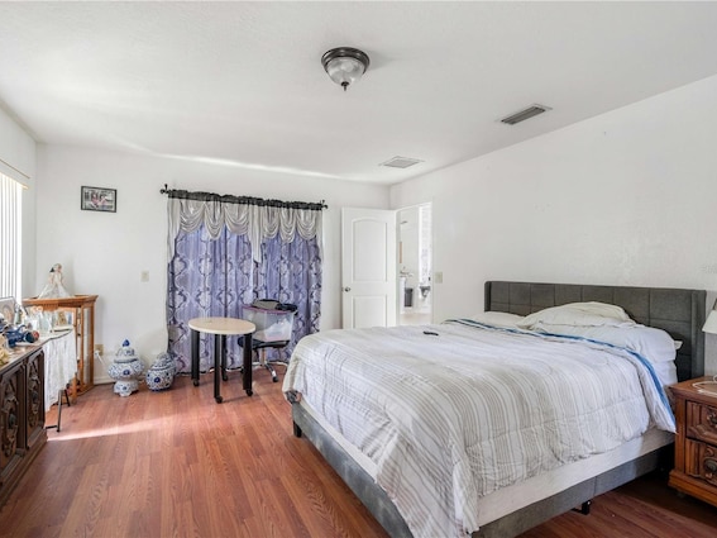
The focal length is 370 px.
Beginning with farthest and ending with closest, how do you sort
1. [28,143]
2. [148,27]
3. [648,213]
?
[28,143]
[648,213]
[148,27]

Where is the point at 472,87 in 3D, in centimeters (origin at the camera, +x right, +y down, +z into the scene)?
(76, -121, 252)

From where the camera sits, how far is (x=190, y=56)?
2.06 meters

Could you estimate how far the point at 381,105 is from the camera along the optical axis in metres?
2.75

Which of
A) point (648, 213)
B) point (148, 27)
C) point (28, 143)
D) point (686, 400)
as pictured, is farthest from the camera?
point (28, 143)

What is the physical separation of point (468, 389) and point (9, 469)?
8.02 feet

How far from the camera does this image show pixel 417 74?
2.32 meters

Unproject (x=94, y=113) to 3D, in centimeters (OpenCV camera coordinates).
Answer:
(-210, -124, 284)

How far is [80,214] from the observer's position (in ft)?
12.2

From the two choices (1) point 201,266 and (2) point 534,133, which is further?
(1) point 201,266

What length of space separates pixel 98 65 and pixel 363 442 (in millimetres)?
2608

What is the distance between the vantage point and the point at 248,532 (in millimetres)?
1750

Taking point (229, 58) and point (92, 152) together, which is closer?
point (229, 58)

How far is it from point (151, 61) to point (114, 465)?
2.49m

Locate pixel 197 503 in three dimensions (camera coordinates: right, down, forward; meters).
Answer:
(-0.87, 1.26, 1.95)

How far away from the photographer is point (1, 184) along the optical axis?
280cm

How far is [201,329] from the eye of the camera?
11.1ft

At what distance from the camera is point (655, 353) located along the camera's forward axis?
2323 millimetres

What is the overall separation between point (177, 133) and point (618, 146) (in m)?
3.64

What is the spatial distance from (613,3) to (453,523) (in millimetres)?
2328

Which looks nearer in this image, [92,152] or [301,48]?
[301,48]

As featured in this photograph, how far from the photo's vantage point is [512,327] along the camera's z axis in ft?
9.82

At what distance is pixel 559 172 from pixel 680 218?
973 mm
